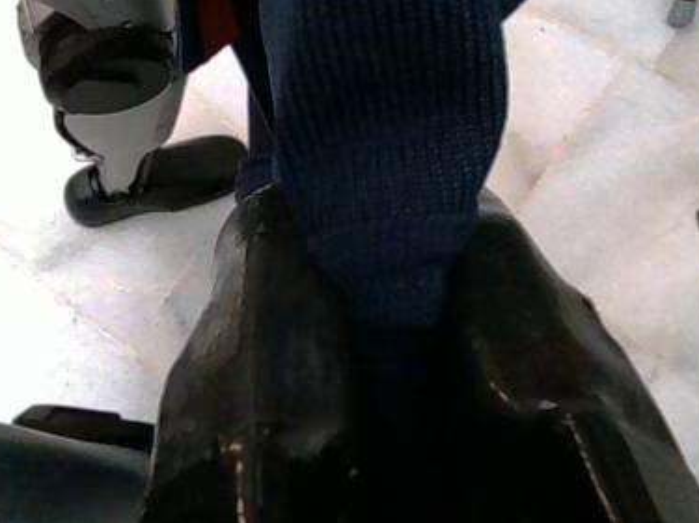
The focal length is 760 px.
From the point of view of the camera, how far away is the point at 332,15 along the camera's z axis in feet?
0.20

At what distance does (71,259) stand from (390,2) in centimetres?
75.7

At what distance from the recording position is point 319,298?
6.4cm

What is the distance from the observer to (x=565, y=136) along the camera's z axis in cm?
82.7

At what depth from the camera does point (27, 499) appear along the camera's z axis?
9.31 inches

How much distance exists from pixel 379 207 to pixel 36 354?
0.75m

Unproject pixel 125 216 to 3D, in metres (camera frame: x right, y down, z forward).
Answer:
(-0.232, -0.047, 0.765)

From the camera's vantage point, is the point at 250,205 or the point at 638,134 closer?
the point at 250,205

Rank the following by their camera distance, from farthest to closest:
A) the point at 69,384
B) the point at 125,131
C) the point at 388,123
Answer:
the point at 69,384 → the point at 125,131 → the point at 388,123

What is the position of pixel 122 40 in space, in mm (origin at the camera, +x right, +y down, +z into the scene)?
(-129, -126, 413)

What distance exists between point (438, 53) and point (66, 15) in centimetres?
38.0

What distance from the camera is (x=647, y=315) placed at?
31.21 inches

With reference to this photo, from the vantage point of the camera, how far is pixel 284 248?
6.8cm

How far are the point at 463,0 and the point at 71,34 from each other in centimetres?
39.6

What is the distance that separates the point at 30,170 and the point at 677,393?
707 millimetres

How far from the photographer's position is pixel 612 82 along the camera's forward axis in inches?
33.25

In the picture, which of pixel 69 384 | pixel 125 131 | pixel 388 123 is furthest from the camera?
pixel 69 384

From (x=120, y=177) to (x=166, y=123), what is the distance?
0.14 m

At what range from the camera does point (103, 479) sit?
286 millimetres

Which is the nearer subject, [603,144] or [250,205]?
[250,205]

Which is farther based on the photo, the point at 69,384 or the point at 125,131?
the point at 69,384

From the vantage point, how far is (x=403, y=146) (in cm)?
6.5

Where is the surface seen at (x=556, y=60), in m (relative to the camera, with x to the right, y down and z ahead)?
(0.232, -0.227, 0.846)
